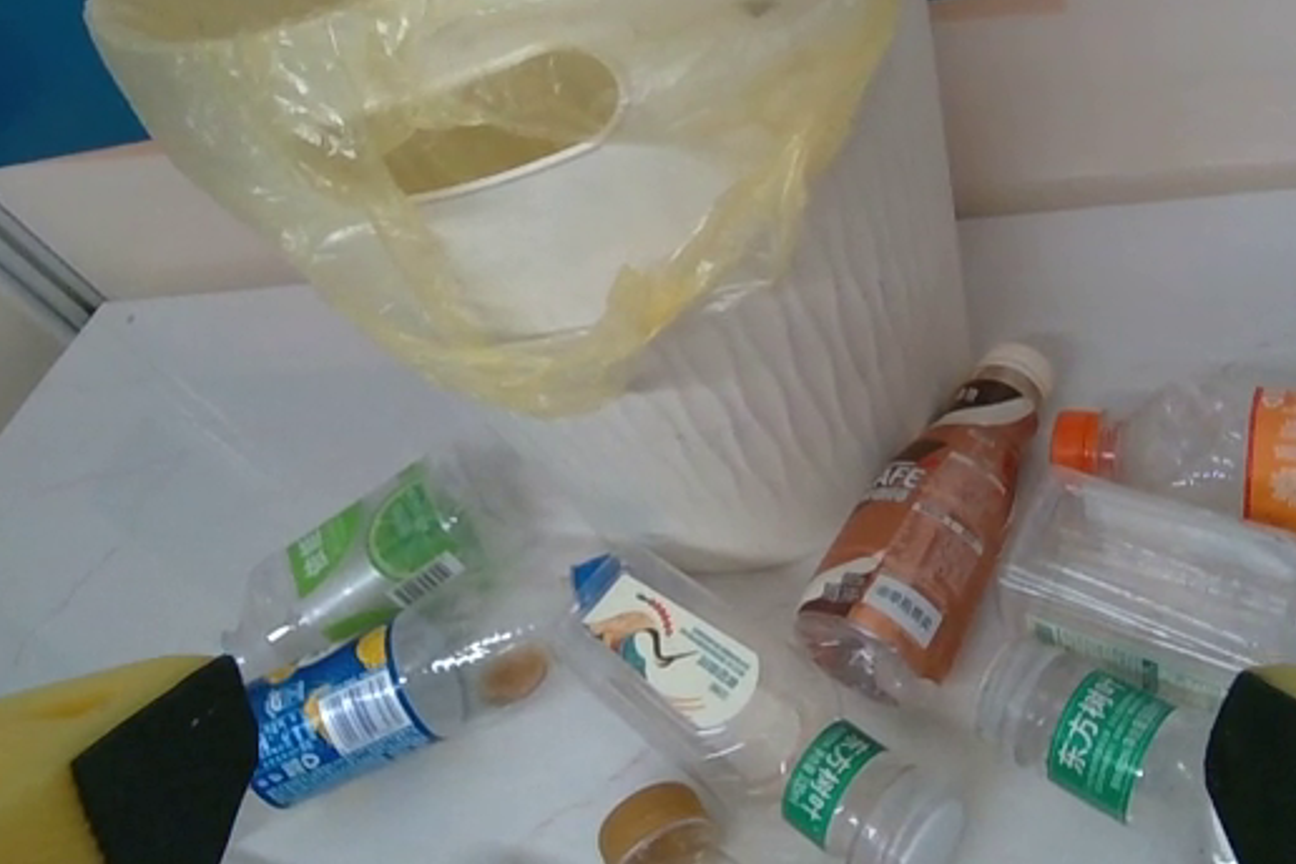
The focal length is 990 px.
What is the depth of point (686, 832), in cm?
34.4
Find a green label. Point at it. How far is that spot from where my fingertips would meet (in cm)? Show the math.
Where the fingertips would meet: pixel (730, 709), depth ≈ 9.4 cm
Green label: pixel (1108, 722), depth ≈ 30.6 cm
Forward = object depth − fingertip depth = 30.6 − 9.4 = 21.2 cm
Right of the fingertips ≈ 12.1 cm
Down from the fingertips ≈ 8.0 cm
Total distance = √(forward² + right² + down²) = √(21.2² + 12.1² + 8.0²) = 25.7 cm
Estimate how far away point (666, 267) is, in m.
0.273
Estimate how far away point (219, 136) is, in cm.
25.4
